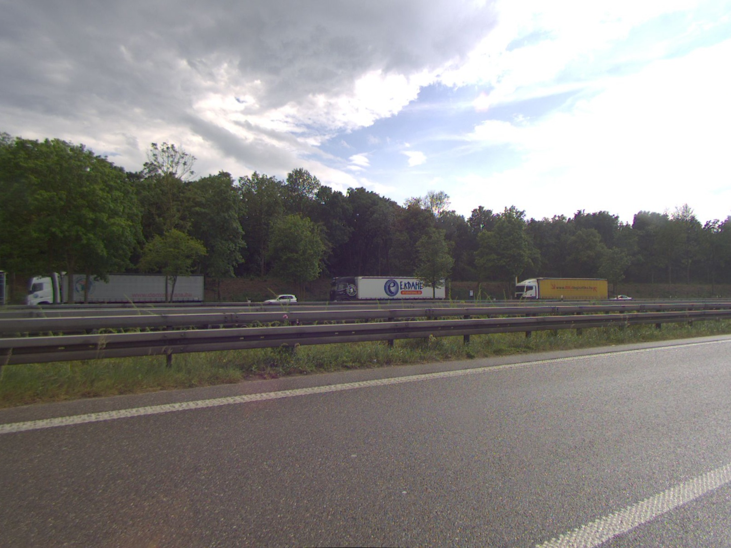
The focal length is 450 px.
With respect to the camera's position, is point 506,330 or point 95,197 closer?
point 506,330

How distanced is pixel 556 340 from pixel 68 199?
34864 mm

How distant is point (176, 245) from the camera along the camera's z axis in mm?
31304

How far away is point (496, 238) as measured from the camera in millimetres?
51547

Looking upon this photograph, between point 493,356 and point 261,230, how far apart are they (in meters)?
67.6

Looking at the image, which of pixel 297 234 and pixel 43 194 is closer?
pixel 43 194

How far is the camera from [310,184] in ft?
259

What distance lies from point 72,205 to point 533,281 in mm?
61365

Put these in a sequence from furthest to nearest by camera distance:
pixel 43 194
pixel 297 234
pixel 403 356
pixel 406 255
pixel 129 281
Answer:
pixel 406 255, pixel 129 281, pixel 297 234, pixel 43 194, pixel 403 356

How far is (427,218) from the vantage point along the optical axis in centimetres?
6979

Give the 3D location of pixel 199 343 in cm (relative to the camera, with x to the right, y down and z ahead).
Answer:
(-240, 96, 644)

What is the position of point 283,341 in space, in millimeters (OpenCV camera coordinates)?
(-1311, 1038, 7202)

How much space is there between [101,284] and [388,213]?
143 ft

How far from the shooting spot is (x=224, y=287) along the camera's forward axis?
66632mm

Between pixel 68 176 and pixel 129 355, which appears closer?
pixel 129 355

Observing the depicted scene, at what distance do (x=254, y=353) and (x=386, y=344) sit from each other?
2404 millimetres

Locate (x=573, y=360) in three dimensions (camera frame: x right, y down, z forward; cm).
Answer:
(380, 153, 828)

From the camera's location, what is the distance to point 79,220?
101ft

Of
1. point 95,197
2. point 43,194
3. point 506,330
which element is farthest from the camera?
point 95,197

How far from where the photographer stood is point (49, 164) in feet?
104

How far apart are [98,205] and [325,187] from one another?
47340mm

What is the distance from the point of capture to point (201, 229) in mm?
63875

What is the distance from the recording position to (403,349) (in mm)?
8301
